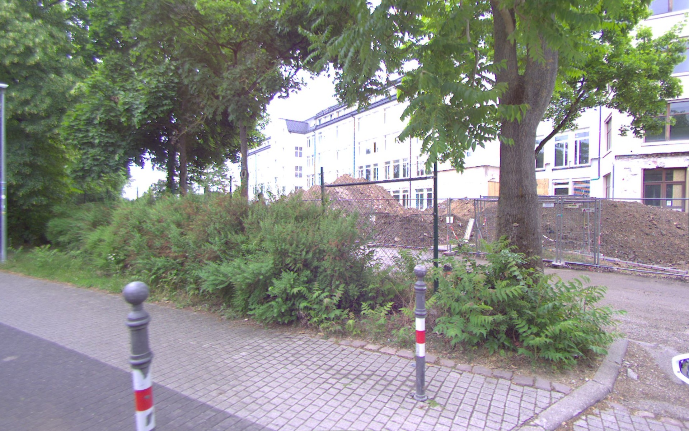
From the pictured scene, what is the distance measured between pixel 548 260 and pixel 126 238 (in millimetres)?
10808

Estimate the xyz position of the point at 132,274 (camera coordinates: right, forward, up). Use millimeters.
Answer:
(-3573, 5892, -903)

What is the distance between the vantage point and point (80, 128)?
8.97m

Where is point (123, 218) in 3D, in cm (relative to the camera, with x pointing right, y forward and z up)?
(-421, 664, -1)

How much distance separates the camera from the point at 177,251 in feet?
18.5

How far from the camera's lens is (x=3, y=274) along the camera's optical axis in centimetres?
781

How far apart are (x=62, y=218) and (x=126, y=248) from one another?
677cm

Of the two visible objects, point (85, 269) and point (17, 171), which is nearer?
point (85, 269)

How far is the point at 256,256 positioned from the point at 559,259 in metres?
9.46

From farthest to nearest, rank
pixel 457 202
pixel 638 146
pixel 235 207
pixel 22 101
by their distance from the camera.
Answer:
pixel 638 146 → pixel 457 202 → pixel 22 101 → pixel 235 207

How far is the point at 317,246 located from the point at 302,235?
0.51 metres

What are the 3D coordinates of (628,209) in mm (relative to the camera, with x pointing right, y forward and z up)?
(11381, 14306, 325)

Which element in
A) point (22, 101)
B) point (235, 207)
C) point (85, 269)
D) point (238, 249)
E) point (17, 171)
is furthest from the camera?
point (17, 171)

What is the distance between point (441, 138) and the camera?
3.73 meters

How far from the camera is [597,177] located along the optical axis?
94.4 feet

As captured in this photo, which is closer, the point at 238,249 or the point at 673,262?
the point at 238,249

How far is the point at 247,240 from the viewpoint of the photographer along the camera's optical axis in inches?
213

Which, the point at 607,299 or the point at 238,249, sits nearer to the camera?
the point at 238,249

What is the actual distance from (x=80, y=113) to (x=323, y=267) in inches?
338

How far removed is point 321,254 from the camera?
4721 mm

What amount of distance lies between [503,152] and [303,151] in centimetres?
7104

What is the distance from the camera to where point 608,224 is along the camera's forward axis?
1388 centimetres

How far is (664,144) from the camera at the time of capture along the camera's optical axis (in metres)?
23.2
